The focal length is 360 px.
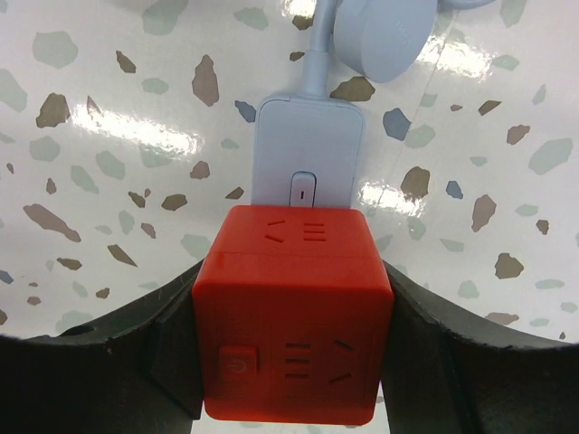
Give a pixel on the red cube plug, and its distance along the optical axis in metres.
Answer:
(295, 313), 0.103 metres

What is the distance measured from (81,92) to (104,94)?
10mm

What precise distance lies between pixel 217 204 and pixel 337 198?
66mm

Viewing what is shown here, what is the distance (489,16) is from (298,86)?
0.084 meters

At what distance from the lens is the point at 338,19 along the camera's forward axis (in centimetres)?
12.1

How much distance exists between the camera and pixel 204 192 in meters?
0.181

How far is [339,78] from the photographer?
6.19 inches

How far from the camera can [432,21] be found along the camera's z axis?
0.128m

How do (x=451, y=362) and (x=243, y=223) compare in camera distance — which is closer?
(x=451, y=362)

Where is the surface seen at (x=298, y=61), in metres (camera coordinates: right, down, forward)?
(0.001, -0.070, 0.155)

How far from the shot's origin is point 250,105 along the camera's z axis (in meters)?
0.163

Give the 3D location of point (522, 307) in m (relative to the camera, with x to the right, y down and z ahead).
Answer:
(0.138, 0.052, 0.215)

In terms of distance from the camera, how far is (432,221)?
0.189 m

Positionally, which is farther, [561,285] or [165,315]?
[561,285]

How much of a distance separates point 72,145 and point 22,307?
11.6cm

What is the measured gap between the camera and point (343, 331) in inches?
4.15

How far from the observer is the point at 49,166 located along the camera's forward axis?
17.6cm

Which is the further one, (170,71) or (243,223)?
(170,71)
